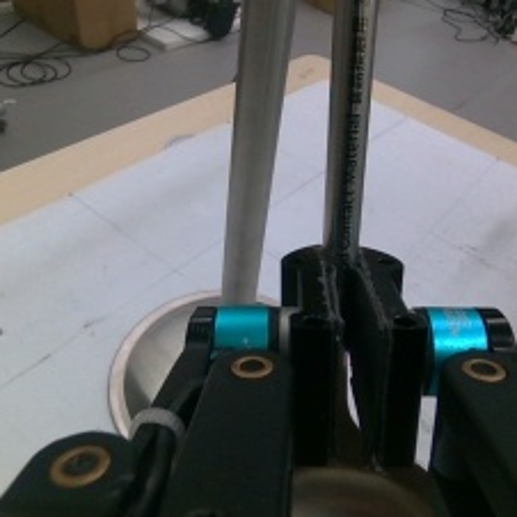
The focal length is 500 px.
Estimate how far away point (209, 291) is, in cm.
37.2
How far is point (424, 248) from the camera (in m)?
0.451
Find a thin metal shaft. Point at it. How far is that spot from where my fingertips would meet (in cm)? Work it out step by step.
Where the fingertips would meet: at (330, 298), depth ≈ 11.4 cm
Thin metal shaft: at (239, 241), depth ≈ 23.2 cm
Forward = object depth − fingertip depth = 23.2 − 11.4 = 11.8 cm
Right of the fingertips ≈ -3.3 cm
Down from the fingertips ≈ -1.9 cm
Total distance = √(forward² + right² + down²) = √(11.8² + (-3.3)² + (-1.9)²) = 12.4 cm
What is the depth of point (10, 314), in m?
0.332
